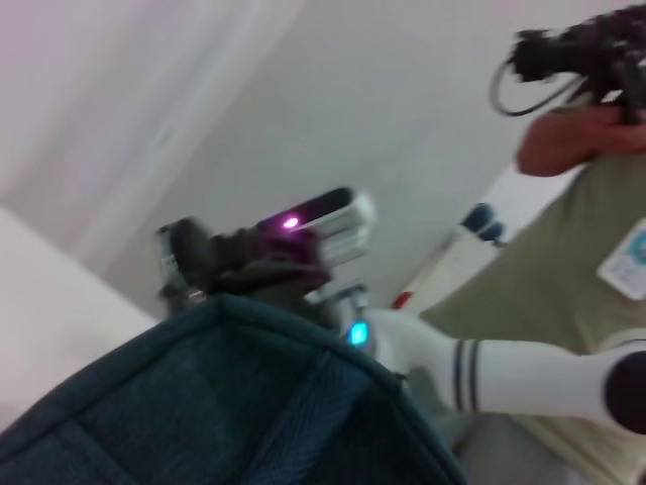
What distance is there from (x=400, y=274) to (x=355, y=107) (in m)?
0.446

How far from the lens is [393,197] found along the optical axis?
61.98 inches

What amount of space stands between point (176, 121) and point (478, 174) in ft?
2.670

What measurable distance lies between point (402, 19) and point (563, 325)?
3.040 ft

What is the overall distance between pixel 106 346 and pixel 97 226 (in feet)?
1.897

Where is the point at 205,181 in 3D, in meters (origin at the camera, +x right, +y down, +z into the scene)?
(-0.269, -0.155, 1.490)

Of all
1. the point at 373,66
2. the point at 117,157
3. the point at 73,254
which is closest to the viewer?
the point at 117,157

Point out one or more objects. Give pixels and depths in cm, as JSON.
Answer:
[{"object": "person", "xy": [596, 253], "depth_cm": 80.7}]

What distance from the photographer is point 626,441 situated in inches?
30.92

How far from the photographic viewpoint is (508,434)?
33.09 inches

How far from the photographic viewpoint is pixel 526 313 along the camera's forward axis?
85.1cm

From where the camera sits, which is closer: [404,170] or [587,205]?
[587,205]

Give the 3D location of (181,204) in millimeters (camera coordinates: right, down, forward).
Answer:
(-328, -99, 1496)

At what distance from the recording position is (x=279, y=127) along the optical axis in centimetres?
149.1

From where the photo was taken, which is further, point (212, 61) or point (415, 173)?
point (415, 173)

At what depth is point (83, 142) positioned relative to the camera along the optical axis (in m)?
0.835

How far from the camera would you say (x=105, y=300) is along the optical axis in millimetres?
733

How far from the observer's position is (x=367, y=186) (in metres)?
1.558
